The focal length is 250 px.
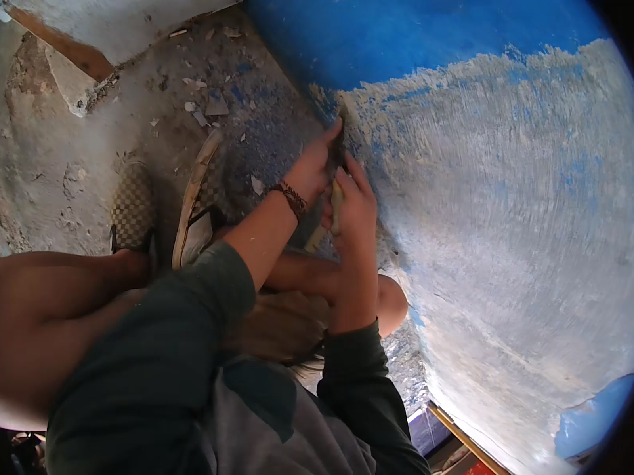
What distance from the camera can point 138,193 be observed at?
332mm

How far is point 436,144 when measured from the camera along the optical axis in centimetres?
25.7

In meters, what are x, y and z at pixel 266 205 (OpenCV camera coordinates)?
(-0.061, -0.039, 0.295)

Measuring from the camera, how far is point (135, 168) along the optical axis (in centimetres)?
31.9

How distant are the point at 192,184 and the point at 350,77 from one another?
0.914 feet

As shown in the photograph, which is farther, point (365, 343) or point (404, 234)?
point (404, 234)

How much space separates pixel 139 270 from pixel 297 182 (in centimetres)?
29.8

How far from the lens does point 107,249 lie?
1.194 ft

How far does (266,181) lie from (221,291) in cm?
27.1

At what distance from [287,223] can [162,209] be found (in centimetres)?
27.3

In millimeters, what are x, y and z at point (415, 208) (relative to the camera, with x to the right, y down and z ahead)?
(165, -46, 382)

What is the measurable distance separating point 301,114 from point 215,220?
0.268 metres

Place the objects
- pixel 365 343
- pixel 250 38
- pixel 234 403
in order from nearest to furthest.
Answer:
pixel 234 403 → pixel 365 343 → pixel 250 38

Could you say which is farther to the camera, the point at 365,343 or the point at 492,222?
the point at 365,343

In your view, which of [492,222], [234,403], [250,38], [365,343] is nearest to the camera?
[234,403]

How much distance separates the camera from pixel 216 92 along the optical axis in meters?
0.375

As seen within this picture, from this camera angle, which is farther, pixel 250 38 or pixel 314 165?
pixel 250 38

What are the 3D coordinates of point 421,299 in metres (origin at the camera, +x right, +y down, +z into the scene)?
(0.265, 0.155, 0.560)

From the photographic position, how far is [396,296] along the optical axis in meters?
0.454

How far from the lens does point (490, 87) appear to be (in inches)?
5.74

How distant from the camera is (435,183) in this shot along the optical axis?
11.90 inches

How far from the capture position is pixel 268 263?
11.49 inches

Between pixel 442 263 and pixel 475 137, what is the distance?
0.252 meters
